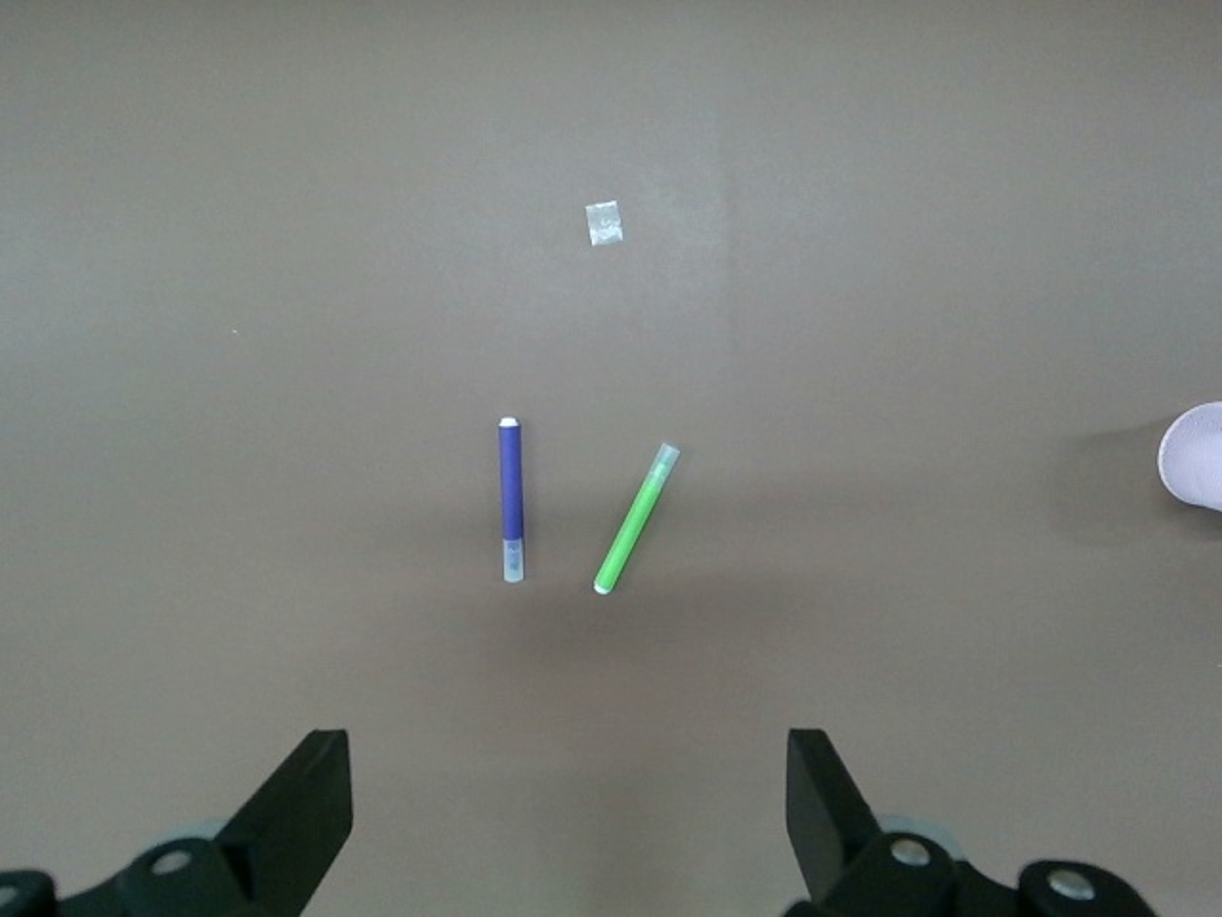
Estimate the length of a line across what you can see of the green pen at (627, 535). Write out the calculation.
Actual size ≈ 13.1 cm
Edge pixels: (598, 593), (672, 446)
Size in the image = √((672 − 598)² + (593 − 446)²) = 165 px
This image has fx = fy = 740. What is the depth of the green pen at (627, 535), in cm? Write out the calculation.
Distance = focal length × actual size / size in the image = 740 × 13.1 / 165 = 58.8 cm
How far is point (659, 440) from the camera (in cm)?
58.4
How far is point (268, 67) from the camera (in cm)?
54.5
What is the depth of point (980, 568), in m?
0.592
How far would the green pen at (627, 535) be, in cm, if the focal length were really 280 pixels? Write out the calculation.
Distance = focal length × actual size / size in the image = 280 × 13.1 / 165 = 22.2 cm
